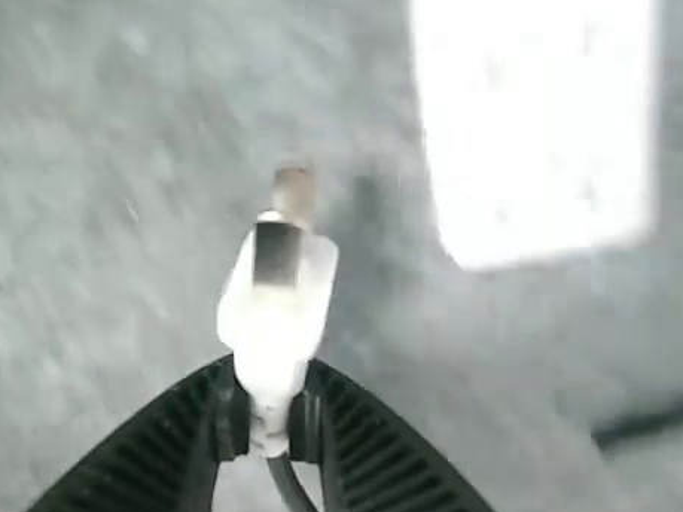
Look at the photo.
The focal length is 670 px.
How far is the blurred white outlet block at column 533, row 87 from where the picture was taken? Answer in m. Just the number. 0.111
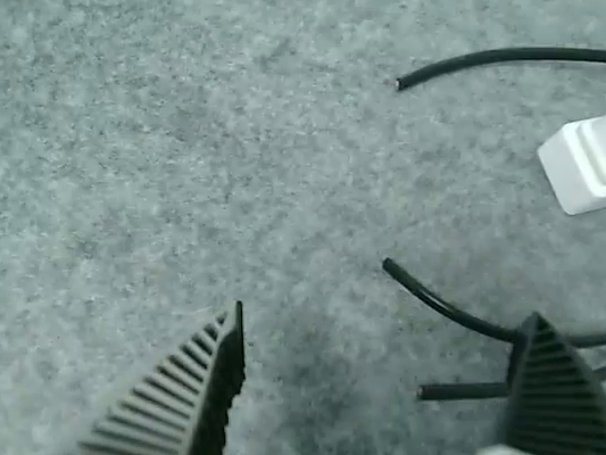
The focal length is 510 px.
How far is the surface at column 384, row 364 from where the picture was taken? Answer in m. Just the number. 0.168
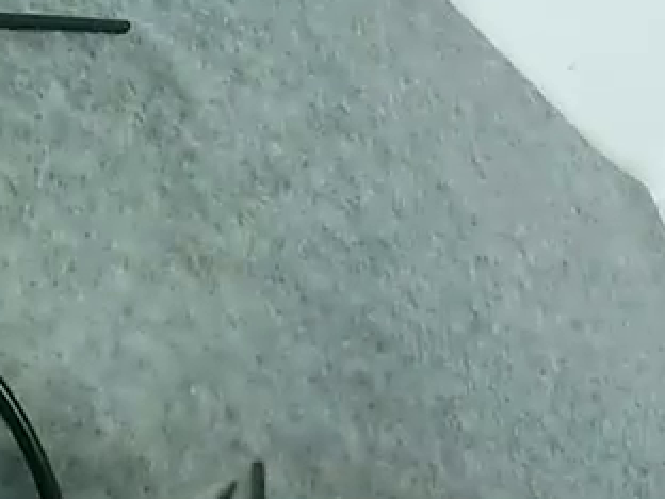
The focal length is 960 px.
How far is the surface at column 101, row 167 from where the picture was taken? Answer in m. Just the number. 0.284
